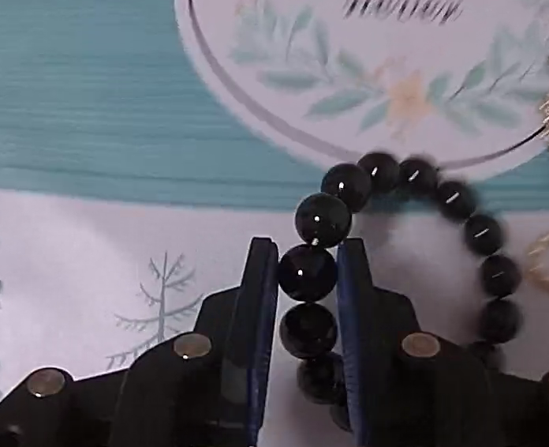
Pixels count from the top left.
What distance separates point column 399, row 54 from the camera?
around 18.4 cm
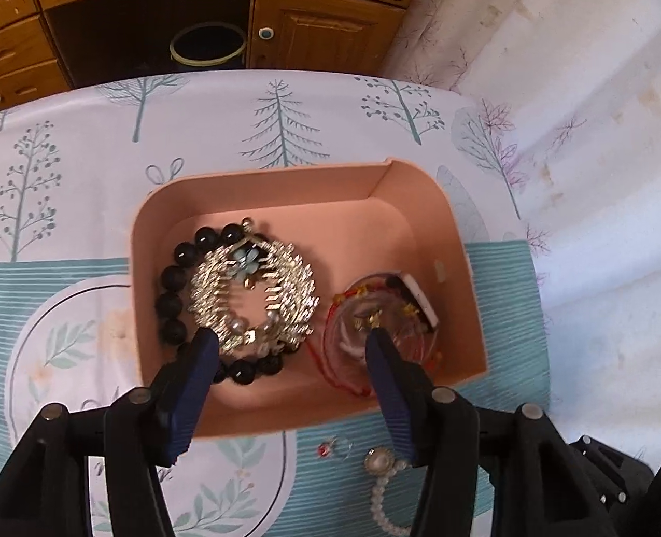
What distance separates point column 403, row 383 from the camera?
around 8.6 cm
